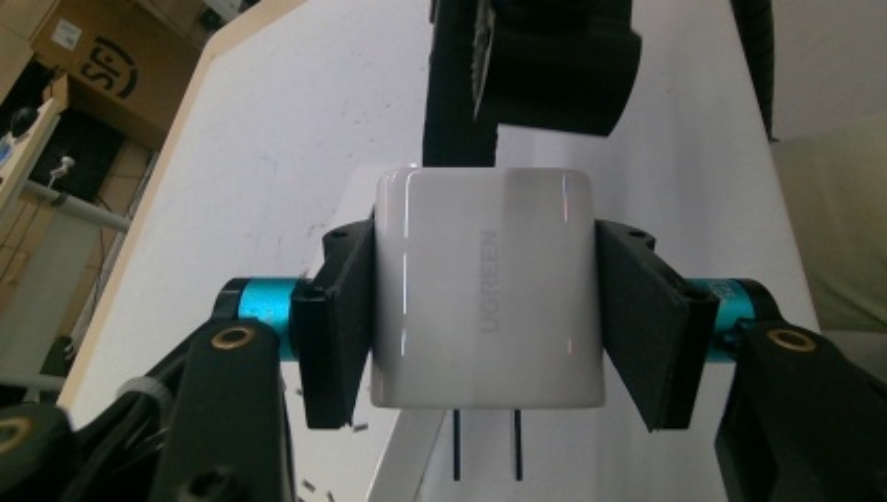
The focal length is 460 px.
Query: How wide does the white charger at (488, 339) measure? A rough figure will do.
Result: 4 cm
